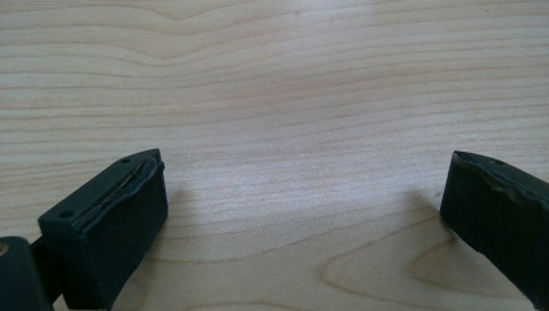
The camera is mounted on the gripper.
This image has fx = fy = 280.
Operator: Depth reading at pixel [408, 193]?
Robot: 0.124 meters.
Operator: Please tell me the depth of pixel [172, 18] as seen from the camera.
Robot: 0.162 meters.
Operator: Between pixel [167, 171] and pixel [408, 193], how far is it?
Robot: 0.109 meters.
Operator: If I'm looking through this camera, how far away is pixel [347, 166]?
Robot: 0.129 meters.
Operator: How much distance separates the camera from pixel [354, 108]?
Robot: 0.140 meters.
